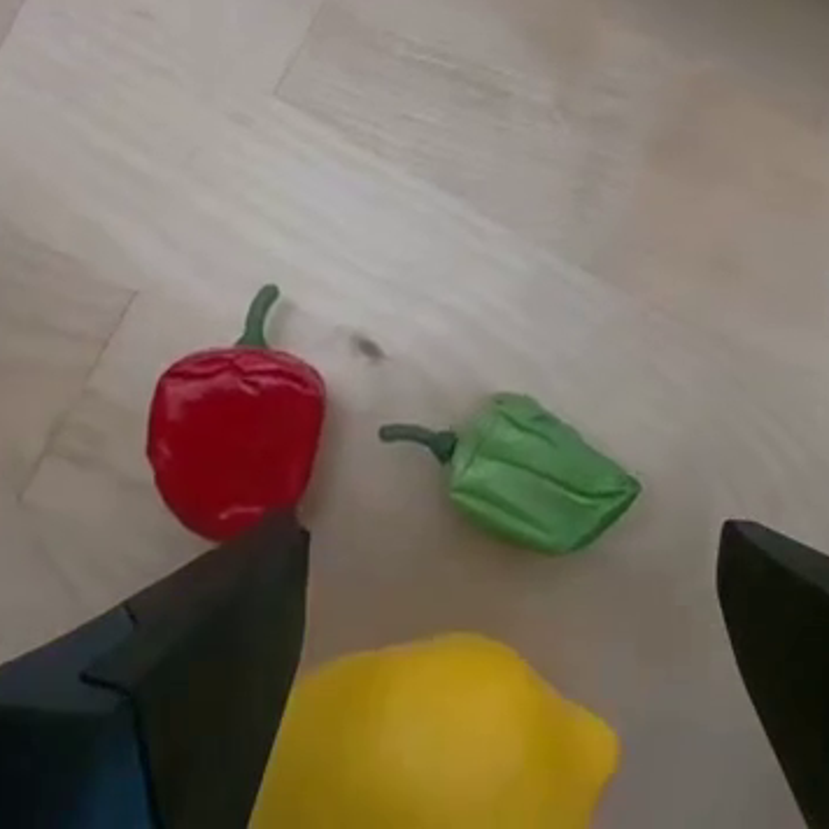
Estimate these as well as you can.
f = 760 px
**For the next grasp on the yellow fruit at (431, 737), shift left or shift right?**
left

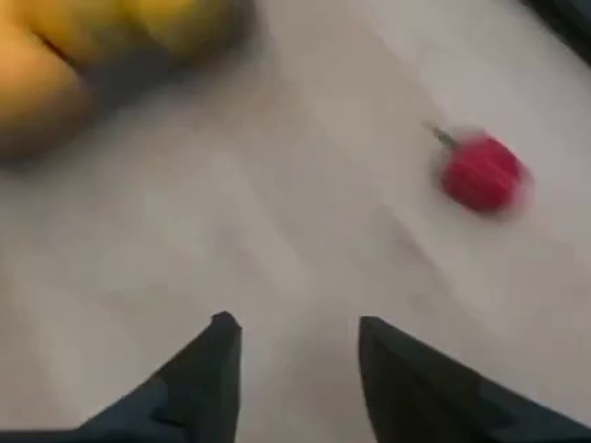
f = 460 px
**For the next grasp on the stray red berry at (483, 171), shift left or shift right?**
right

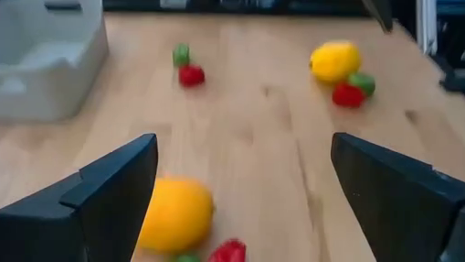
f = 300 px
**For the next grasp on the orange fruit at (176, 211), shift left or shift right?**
left

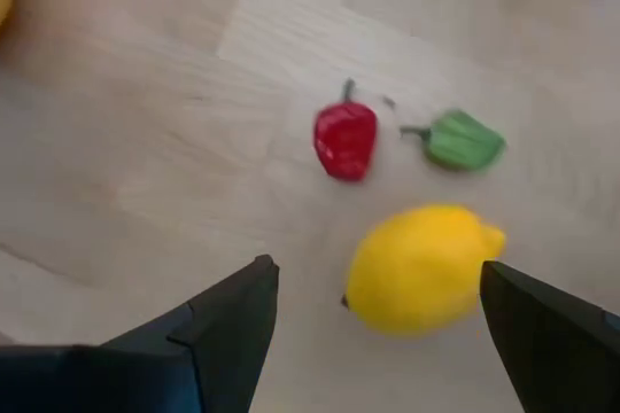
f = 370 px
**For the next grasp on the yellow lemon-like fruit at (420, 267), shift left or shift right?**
right

